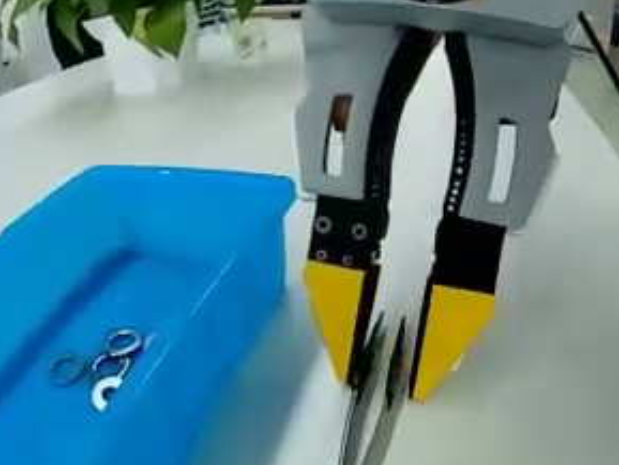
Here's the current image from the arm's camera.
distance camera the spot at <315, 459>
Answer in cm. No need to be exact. Depth: 14 centimetres.
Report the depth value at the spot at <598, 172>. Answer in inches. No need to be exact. That's 14 inches.
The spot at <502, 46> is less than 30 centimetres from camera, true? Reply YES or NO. YES
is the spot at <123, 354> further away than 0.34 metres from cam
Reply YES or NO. NO
